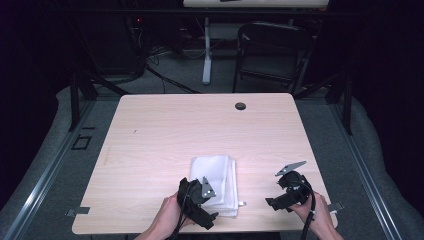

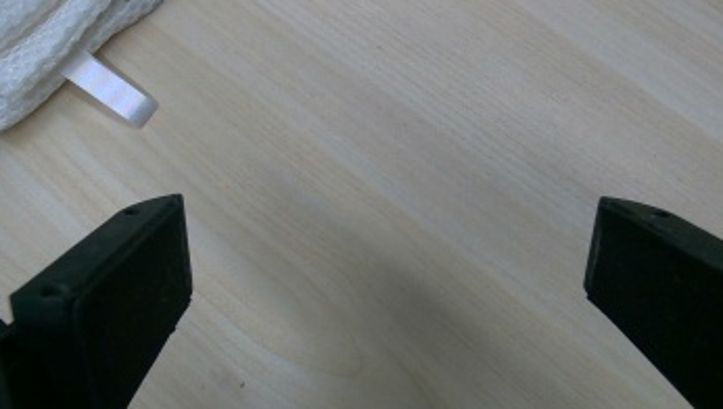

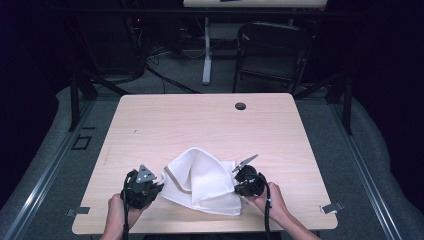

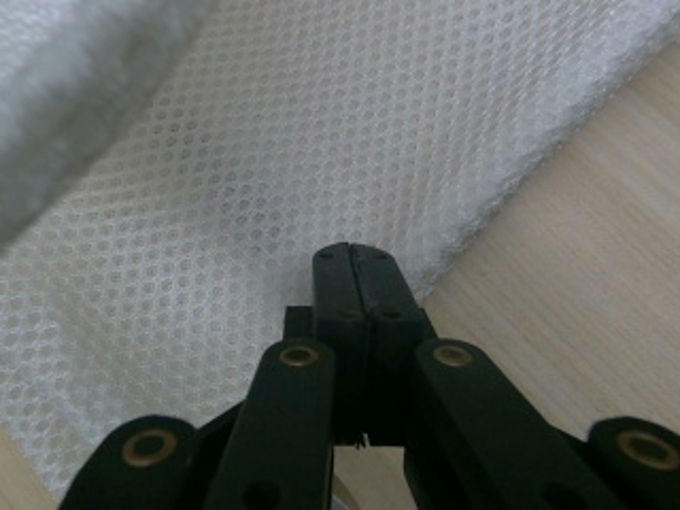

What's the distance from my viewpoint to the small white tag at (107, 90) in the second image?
0.150 metres
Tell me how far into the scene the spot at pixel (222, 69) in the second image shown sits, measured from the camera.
0.153 metres
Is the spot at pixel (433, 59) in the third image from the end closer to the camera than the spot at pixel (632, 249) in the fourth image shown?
no
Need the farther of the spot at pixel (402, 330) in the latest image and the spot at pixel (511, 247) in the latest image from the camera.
the spot at pixel (511, 247) in the latest image
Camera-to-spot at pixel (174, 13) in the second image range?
0.156 metres
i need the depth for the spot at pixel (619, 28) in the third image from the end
0.152 metres
